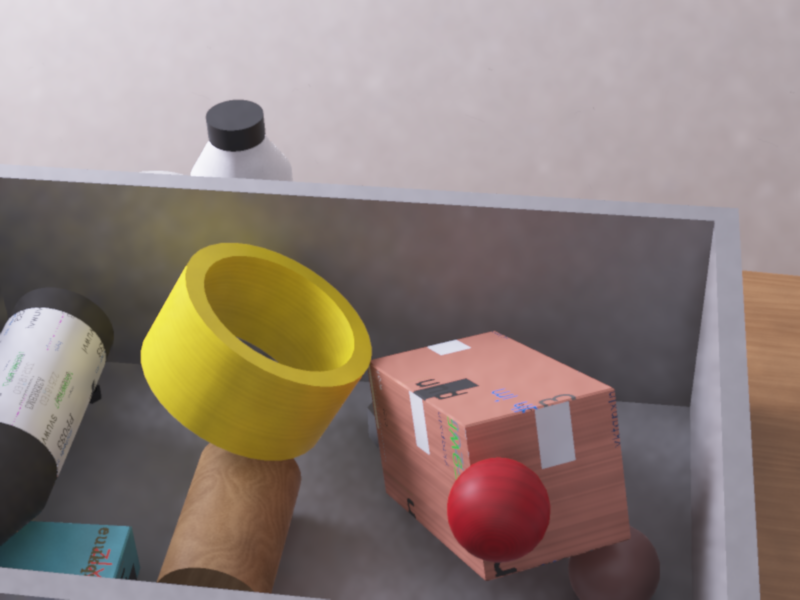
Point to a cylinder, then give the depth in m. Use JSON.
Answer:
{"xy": [233, 523], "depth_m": 0.629}

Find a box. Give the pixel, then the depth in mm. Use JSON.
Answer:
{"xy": [501, 417], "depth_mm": 579}

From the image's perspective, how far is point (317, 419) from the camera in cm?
65.6

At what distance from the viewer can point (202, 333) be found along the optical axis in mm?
631

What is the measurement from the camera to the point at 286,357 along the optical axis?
0.718 m

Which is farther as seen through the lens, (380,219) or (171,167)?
(171,167)

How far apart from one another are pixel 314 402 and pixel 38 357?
130 mm

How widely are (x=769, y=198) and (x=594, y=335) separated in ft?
1.497

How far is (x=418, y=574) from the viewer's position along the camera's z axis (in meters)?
0.666

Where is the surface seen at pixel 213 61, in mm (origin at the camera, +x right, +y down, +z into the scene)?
(-146, -187, 1152)

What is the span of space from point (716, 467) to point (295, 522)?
0.696ft

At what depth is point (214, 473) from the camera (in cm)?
65.4

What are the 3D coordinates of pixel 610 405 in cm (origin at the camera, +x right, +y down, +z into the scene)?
(8.5, 4.3, 59.5)

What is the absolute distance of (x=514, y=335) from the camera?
2.403ft

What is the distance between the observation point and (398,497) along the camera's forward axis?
0.682 meters

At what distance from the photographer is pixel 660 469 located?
0.712 meters

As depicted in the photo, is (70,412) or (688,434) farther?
(688,434)

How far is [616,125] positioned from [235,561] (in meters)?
0.603

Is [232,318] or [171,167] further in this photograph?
[171,167]
